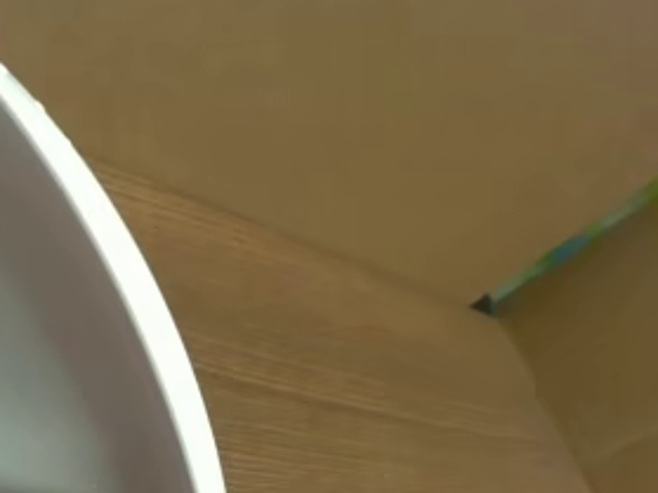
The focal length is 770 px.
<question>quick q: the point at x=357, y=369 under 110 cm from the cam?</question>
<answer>Yes.</answer>
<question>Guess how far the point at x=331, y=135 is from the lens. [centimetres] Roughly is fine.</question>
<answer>57 cm.</answer>
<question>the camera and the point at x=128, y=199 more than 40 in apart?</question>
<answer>No.</answer>
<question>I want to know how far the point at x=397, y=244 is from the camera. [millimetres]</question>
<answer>694 mm.</answer>
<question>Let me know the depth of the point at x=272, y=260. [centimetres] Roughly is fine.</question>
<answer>59 cm.</answer>
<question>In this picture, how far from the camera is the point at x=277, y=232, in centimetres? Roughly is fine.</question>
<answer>62 cm.</answer>
